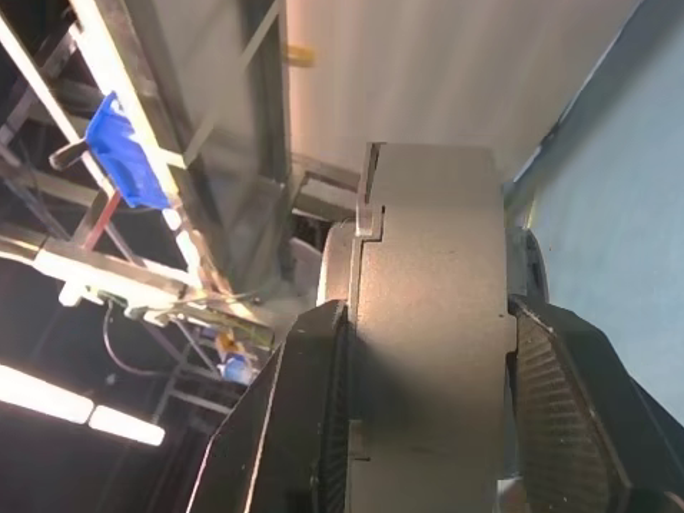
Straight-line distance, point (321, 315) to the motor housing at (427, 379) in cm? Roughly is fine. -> approx. 2 cm
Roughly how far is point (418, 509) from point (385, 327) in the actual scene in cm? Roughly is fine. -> approx. 3 cm
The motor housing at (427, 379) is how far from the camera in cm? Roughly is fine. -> approx. 9 cm
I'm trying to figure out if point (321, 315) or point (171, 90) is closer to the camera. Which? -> point (321, 315)
